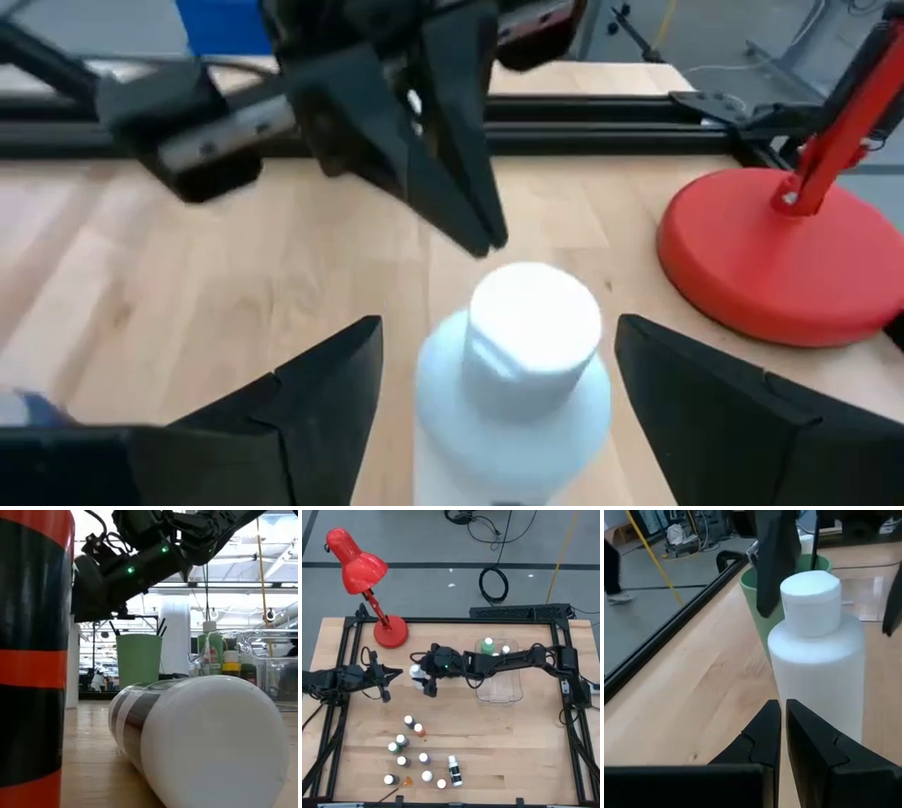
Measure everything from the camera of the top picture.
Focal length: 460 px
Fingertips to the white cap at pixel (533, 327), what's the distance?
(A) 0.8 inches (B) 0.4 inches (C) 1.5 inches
A
